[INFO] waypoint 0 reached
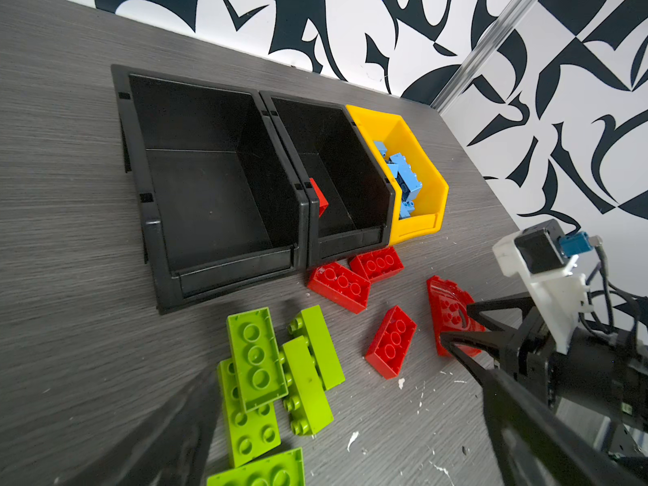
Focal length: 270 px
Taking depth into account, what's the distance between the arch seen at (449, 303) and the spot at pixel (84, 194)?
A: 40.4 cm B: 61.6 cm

A

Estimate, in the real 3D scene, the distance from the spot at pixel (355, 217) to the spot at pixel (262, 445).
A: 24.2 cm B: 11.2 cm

A

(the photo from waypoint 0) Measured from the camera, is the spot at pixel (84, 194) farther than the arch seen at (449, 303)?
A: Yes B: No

B

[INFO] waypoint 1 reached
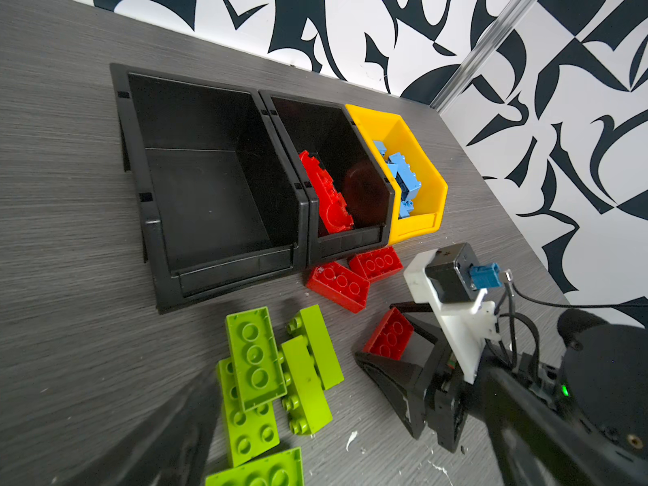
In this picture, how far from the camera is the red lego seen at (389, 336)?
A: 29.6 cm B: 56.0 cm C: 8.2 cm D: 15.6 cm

A

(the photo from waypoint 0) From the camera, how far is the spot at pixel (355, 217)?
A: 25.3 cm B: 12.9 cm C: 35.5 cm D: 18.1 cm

C

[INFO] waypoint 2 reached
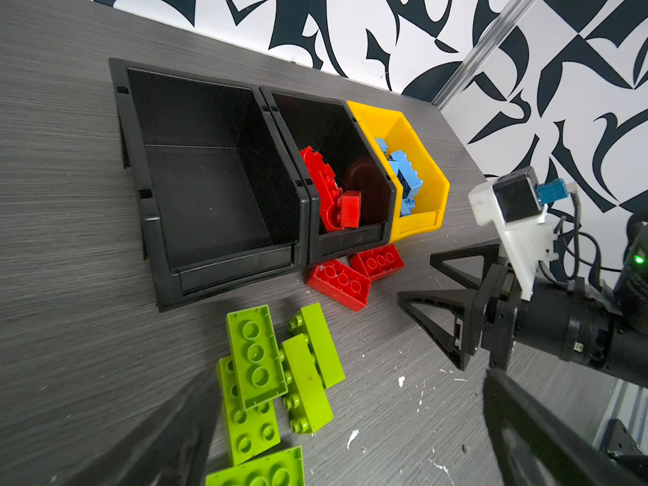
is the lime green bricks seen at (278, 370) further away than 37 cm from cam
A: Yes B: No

B

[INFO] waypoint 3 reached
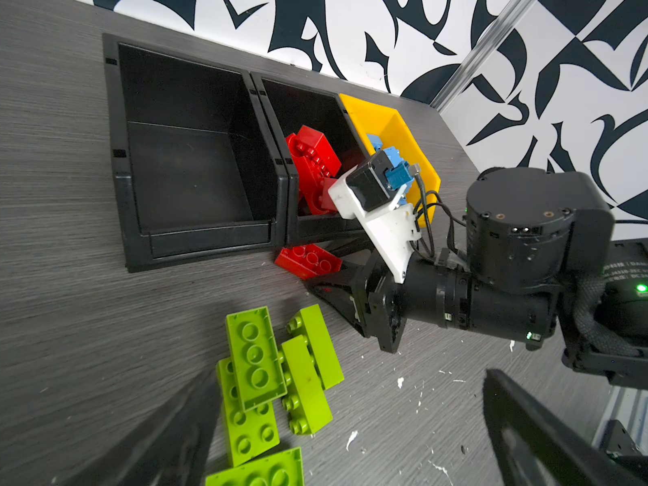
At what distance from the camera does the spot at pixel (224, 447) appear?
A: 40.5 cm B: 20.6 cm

B

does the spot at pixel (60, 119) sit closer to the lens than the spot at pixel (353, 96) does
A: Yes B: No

A

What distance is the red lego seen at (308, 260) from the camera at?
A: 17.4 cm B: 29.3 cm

B

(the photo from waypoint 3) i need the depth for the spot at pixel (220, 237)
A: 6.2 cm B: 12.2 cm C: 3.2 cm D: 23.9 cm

D

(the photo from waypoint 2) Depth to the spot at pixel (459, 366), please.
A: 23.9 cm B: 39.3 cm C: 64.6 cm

A

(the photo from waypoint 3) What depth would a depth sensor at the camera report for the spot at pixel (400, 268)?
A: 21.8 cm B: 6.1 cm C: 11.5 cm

A

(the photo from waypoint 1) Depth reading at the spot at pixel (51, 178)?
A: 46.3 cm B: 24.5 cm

B

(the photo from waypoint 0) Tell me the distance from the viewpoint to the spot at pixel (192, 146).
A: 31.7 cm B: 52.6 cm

A

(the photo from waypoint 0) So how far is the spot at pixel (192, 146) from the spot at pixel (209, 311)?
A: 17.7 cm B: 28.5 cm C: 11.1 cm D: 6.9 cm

A

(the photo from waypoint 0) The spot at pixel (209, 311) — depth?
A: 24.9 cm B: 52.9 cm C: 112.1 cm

A

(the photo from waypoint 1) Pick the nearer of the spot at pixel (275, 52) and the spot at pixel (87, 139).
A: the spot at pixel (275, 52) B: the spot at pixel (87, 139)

B

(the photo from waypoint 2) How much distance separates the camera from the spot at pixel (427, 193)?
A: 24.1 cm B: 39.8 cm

B

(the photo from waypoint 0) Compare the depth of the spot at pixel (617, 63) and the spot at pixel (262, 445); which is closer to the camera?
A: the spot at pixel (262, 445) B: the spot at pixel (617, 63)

A

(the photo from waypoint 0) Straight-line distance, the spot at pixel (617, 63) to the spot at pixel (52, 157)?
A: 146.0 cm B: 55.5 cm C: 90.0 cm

C

